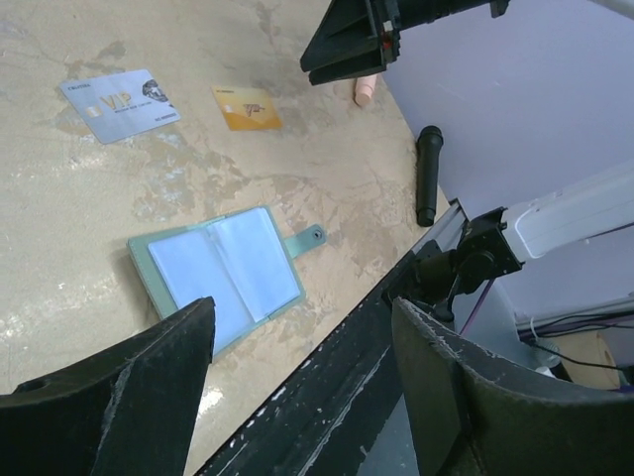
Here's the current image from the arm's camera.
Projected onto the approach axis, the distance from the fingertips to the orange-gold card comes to 32.2 centimetres.
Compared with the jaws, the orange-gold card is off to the left.
